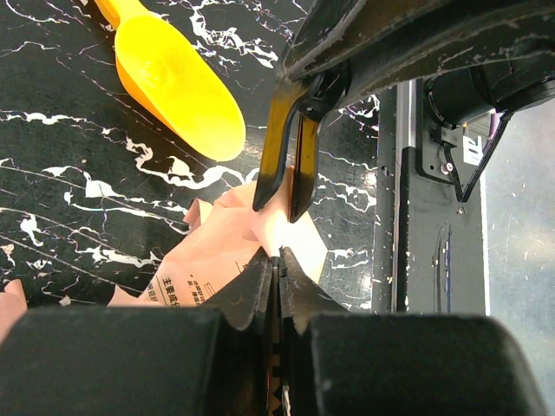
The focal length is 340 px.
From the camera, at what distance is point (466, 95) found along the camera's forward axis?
1.192 feet

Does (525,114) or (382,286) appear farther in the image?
(525,114)

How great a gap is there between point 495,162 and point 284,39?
32.2 cm

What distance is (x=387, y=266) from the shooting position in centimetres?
36.7

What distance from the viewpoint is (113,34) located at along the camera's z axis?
0.887 feet

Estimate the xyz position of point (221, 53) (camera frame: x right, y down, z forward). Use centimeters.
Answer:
(-5.3, -14.5, 30.9)

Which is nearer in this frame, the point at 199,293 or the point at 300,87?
the point at 300,87

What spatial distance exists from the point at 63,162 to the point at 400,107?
0.363 meters

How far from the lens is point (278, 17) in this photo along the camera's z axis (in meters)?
0.344

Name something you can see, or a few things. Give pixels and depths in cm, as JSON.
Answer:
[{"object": "scoop", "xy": [178, 82], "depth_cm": 26.6}]

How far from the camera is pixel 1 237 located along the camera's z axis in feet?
0.714

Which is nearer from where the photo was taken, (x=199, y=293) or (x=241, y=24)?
(x=199, y=293)

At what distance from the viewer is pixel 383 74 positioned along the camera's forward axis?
0.105 m

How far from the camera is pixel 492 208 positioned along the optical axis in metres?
0.429

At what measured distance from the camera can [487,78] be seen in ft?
1.098

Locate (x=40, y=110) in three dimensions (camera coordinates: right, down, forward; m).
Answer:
(-0.171, -0.072, 0.240)

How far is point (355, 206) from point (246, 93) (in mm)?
153

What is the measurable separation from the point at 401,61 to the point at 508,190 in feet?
1.462
